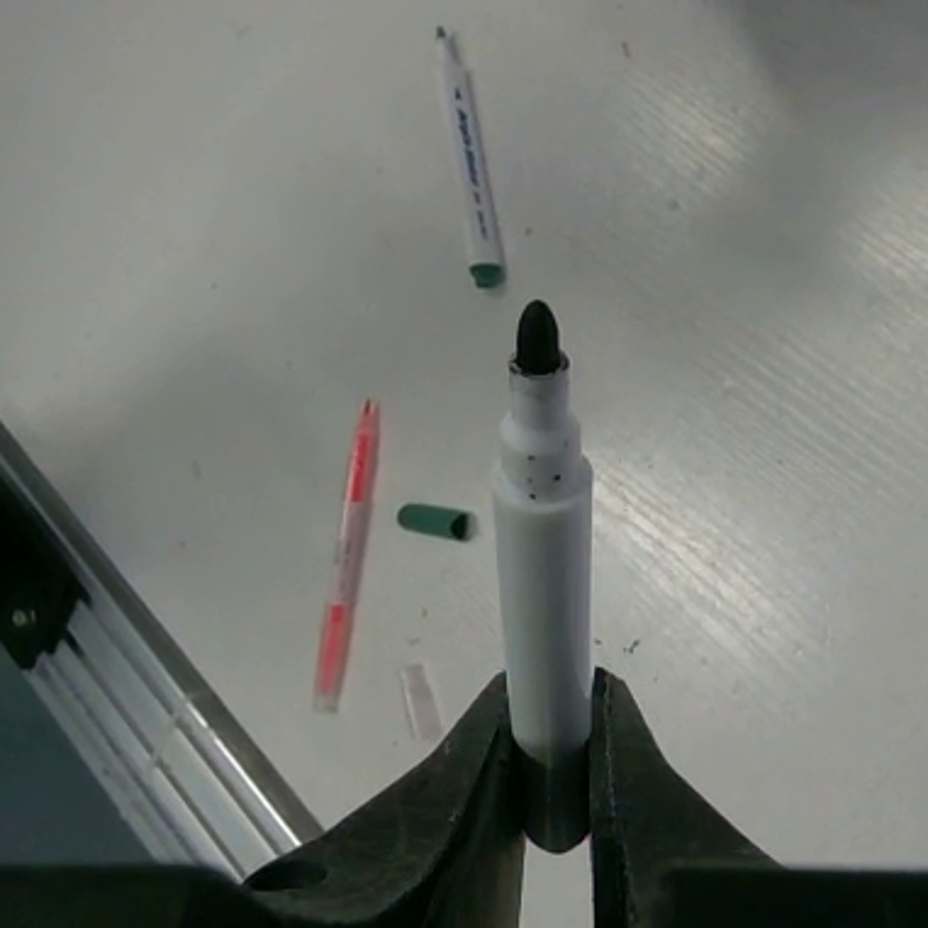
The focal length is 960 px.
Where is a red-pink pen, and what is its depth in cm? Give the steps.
Pixel: (366, 442)
Edges: (324, 709), (373, 401)
Span in pixels = sqrt((373 - 324)^2 + (709 - 401)^2) = 312 px
Actual span ≈ 14.6 cm
Depth = focal length * actual span / span in pixels = 960 * 14.6 / 312 = 44.9 cm
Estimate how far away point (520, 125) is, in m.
0.385
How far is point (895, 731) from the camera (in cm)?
32.3
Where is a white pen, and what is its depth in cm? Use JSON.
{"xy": [544, 473], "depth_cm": 9.3}
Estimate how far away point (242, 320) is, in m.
0.471
